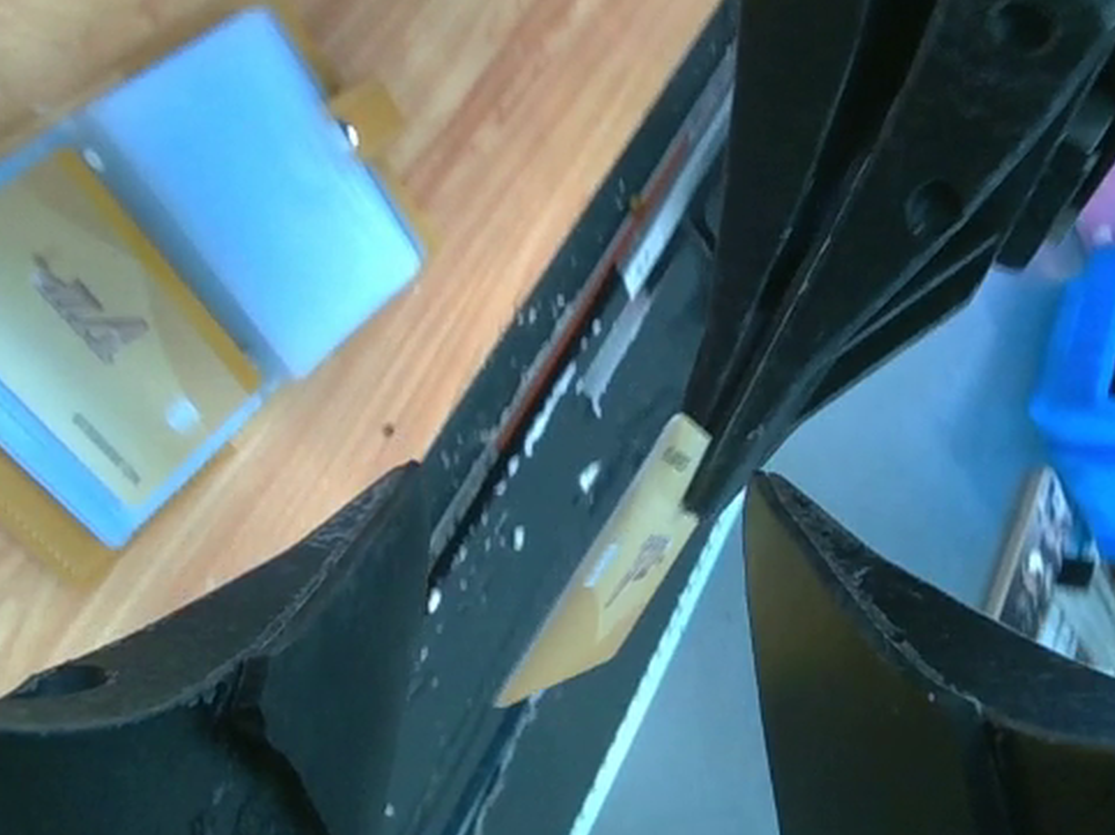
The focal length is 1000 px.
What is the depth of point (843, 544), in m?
0.109
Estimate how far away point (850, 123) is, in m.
0.157
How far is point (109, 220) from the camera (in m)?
0.269
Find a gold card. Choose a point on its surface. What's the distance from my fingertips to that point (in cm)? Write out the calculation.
Where the fingertips would meet: pixel (584, 483), depth ≈ 14.9 cm
Gold card: pixel (40, 276), depth ≈ 25.6 cm
Forward = object depth - fingertip depth = 25.6 - 14.9 = 10.7 cm
Right of the fingertips ≈ -14.1 cm
Down from the fingertips ≈ -4.1 cm
Straight-line distance = √(forward² + right² + down²) = √(10.7² + (-14.1)² + (-4.1)²) = 18.2 cm
